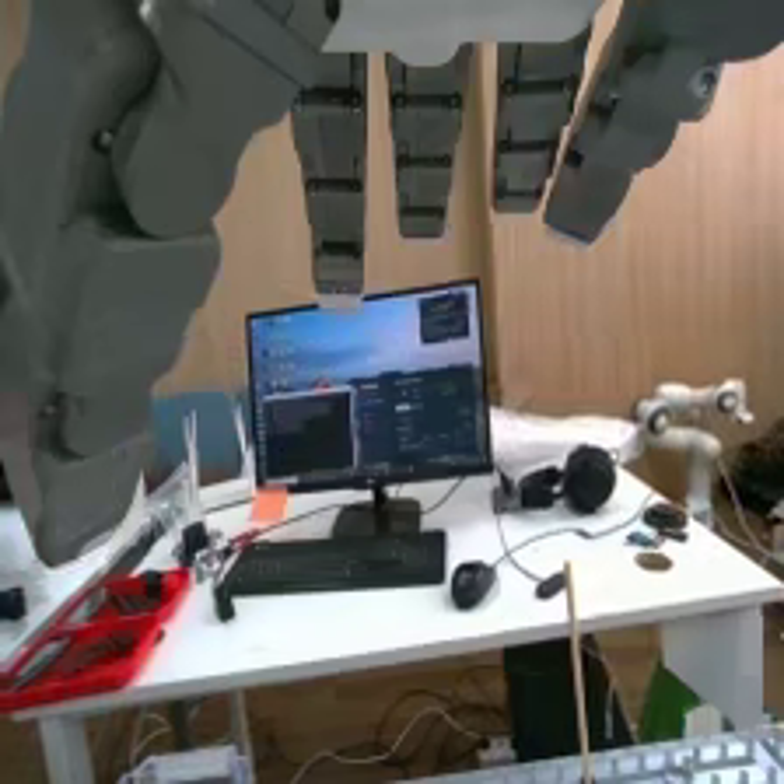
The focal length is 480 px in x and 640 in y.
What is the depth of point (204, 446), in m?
2.42
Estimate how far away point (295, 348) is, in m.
1.11
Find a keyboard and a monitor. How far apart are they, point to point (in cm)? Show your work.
Keyboard: pixel (390, 558), depth ~ 93.7 cm
Monitor: pixel (383, 393), depth ~ 108.1 cm
Difference across the image ~ 24.2 cm
Depth difference = 108.1 - 93.7 = 14.4 cm
Distance = sqrt(difference across the image**2 + depth difference**2) = sqrt(24.2**2 + 14.4**2) = 28.2 cm
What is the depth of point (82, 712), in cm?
71.5
